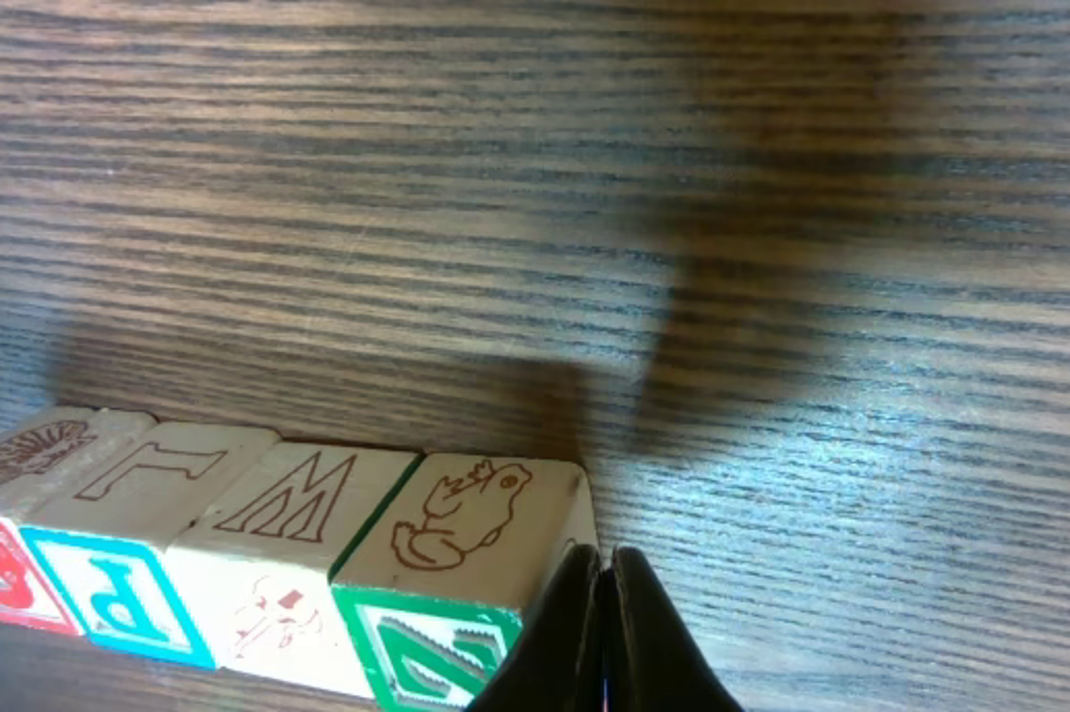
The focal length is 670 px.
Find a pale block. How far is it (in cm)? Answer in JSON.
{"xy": [265, 545], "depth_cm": 10.1}
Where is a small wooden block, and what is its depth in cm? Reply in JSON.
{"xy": [32, 460], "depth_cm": 12.3}
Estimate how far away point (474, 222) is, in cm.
9.6
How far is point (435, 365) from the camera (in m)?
0.110
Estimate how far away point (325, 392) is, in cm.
11.9
